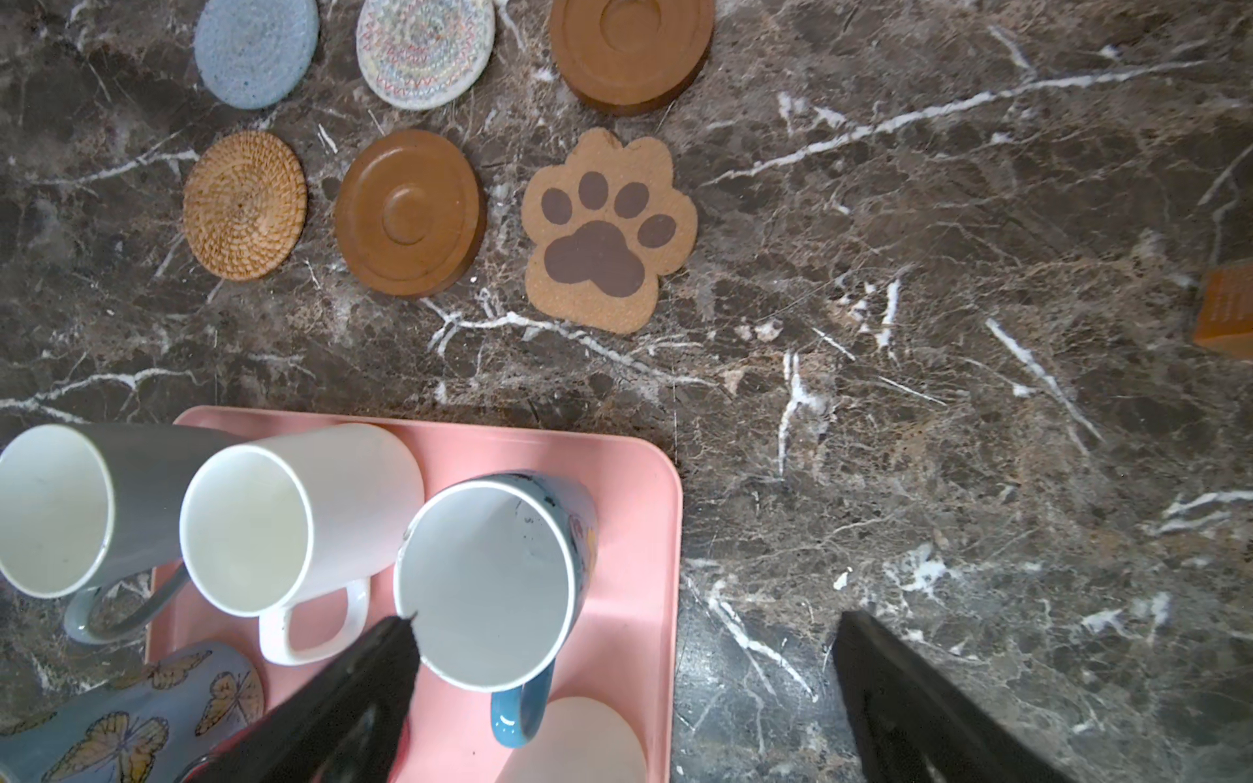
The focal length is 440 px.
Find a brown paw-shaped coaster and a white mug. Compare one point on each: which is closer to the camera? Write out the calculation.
Brown paw-shaped coaster: pixel (607, 216), depth ≈ 28.5 cm
White mug: pixel (267, 517), depth ≈ 25.5 cm
Compare the depths: 25.5 < 28.5
Closer: white mug
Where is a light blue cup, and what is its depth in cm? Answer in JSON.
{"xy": [498, 550], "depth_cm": 25.4}
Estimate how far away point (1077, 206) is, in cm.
25.0
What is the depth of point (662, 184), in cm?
28.0
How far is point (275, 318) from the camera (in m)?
0.328
